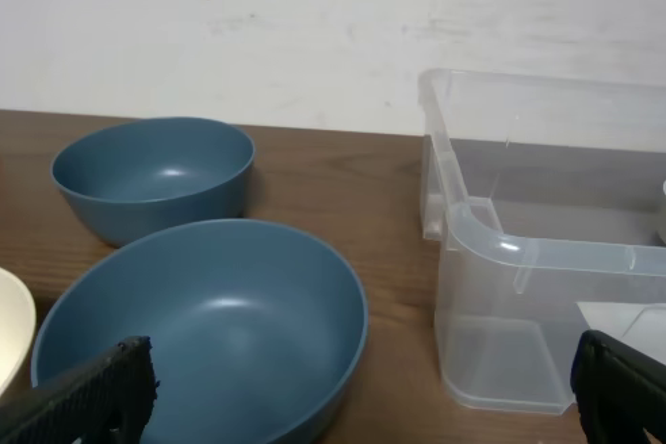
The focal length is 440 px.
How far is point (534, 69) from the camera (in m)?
0.560
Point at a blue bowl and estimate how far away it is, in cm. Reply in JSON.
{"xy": [152, 175], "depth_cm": 46.2}
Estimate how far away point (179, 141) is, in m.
0.464
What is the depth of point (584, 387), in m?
0.095
